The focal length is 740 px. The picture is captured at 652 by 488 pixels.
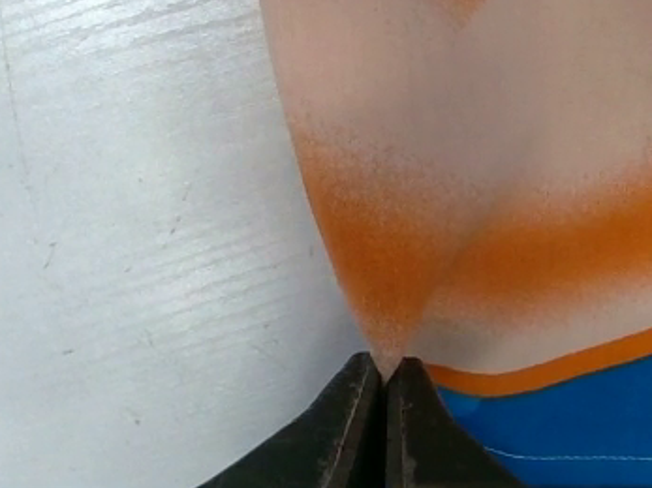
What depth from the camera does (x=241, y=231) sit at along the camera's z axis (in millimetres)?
180

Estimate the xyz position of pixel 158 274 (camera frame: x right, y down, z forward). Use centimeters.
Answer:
(-4.0, 0.8, 18.6)

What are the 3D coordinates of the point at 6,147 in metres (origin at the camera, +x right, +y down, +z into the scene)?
(-0.071, -0.021, 0.176)

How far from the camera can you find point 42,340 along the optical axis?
0.638ft

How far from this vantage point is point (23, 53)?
16.7 cm

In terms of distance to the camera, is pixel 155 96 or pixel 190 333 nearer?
pixel 155 96

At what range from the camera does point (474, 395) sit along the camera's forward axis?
0.19 meters

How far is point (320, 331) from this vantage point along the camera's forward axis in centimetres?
19.0

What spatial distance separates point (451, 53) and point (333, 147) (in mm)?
33

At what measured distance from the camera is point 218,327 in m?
0.19

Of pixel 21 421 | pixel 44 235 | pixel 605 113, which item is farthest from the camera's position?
pixel 21 421

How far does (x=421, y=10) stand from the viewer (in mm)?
154

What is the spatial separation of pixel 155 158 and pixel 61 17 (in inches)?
1.35

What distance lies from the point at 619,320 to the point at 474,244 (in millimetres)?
44

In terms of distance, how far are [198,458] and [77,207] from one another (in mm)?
77

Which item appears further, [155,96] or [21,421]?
[21,421]

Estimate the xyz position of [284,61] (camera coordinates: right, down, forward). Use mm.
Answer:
(-9, -39, 163)

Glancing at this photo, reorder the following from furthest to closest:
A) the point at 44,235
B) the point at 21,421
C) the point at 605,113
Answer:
the point at 21,421, the point at 44,235, the point at 605,113

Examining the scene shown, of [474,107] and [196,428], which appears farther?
[196,428]

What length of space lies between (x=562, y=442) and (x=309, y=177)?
0.328ft

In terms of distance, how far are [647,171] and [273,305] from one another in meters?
0.10

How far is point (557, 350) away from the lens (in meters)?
0.18

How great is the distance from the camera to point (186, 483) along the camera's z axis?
8.27 inches
